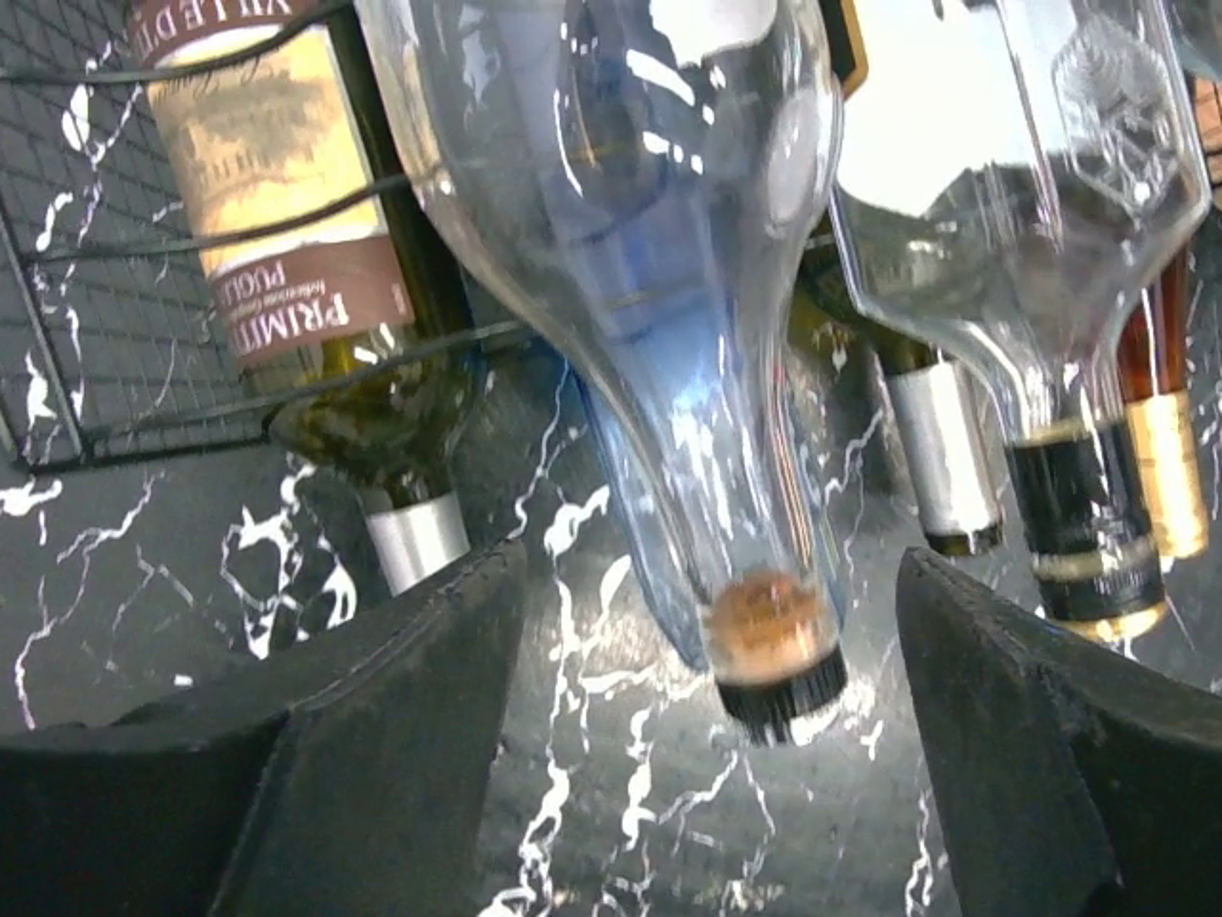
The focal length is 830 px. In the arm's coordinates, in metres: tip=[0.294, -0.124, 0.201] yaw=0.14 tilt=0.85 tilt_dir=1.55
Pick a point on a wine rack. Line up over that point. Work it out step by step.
Wine rack: at (69, 287)
Spot straight below the gripper: (687, 545)
Gap right in the picture: about -0.202 m
Gap up in the picture: about 0.077 m
Picture right, in the arm's axes = (cos(yaw), sin(yaw)) = (cos(0.14), sin(0.14)) = (0.990, 0.140)
Picture up, in the arm's axes = (-sin(yaw), cos(yaw)) = (-0.140, 0.990)
Move = gap right * picture right + gap up * picture up = -0.202 * (0.990, 0.140) + 0.077 * (-0.140, 0.990) = (-0.211, 0.048) m
New position = tip + move = (0.294, -0.124) + (-0.211, 0.048) = (0.083, -0.076) m
Distance to move = sqrt((-0.211)^2 + 0.048^2) = 0.216 m
Lined up already (within 0.02 m)? 0.216 >= 0.02, so no
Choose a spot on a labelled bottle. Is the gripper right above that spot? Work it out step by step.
Labelled bottle: at (928, 383)
Spot straight below the gripper: (687, 545)
Gap right in the picture: about 0.098 m
Gap up in the picture: about 0.041 m
Picture right, in the arm's axes = (cos(yaw), sin(yaw)) = (cos(0.14), sin(0.14)) = (0.990, 0.140)
Picture up, in the arm's axes = (-sin(yaw), cos(yaw)) = (-0.140, 0.990)
Move = gap right * picture right + gap up * picture up = 0.098 * (0.990, 0.140) + 0.041 * (-0.140, 0.990) = (0.091, 0.054) m
New position = tip + move = (0.294, -0.124) + (0.091, 0.054) = (0.385, -0.070) m
Distance to move = sqrt(0.091^2 + 0.054^2) = 0.106 m
Lined up (within 0.02 m)? 0.106 >= 0.02, so no
